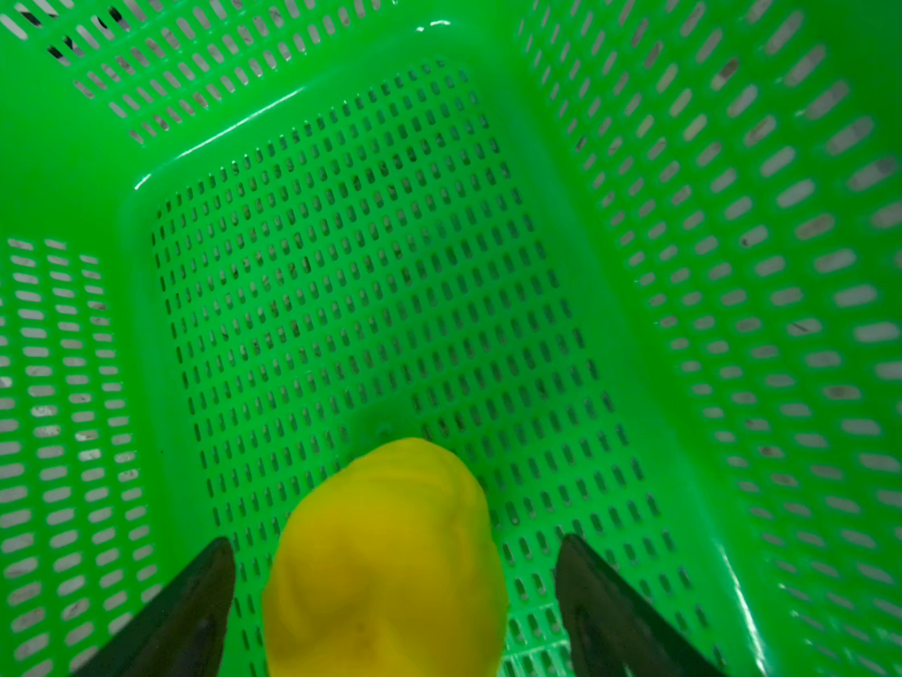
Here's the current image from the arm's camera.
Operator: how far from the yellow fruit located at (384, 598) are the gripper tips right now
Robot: It's 0.019 meters.
